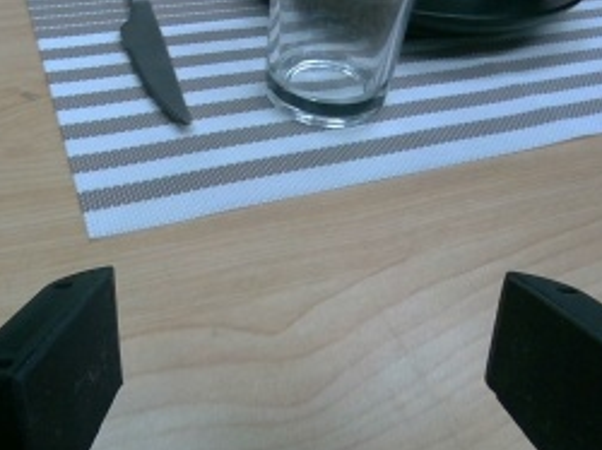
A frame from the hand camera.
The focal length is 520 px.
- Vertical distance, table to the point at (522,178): 0 inches
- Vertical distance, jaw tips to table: 2 inches
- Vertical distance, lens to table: 5 inches
